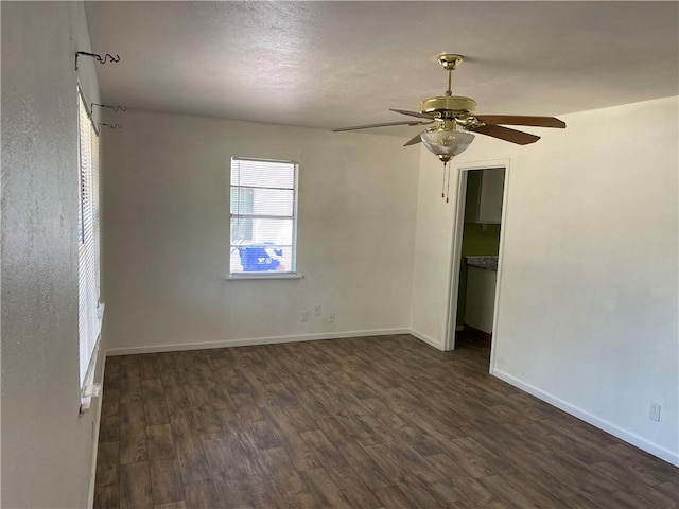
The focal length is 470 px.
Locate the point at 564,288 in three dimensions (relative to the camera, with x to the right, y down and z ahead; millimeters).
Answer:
(1863, 285, 3867)

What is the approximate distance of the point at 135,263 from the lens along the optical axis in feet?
15.2

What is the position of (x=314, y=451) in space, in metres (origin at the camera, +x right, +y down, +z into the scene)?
(-0.16, 1.29, 3.06)

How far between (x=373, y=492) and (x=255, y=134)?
364 centimetres

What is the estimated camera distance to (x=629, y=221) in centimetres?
337

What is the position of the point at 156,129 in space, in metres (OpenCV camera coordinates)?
(-1.79, -1.22, 4.57)

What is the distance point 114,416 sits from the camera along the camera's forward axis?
3.40 m

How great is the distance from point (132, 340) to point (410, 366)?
2.82 metres

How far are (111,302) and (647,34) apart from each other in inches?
182

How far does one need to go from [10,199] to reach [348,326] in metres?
5.08

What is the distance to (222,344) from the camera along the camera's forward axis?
5.08 meters

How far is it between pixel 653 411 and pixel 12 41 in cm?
393

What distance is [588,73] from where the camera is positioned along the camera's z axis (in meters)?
2.72

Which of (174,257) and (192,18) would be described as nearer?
(192,18)

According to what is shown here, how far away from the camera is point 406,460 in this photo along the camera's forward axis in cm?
299

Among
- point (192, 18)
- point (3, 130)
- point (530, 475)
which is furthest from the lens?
point (530, 475)

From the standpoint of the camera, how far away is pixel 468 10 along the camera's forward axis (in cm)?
193

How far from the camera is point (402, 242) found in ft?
19.0

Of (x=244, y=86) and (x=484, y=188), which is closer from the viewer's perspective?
(x=244, y=86)

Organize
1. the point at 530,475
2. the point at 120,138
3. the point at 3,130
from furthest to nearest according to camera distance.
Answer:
the point at 120,138, the point at 530,475, the point at 3,130

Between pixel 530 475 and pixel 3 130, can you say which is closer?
pixel 3 130

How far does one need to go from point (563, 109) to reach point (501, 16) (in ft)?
6.66

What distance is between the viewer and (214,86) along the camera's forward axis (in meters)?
3.40
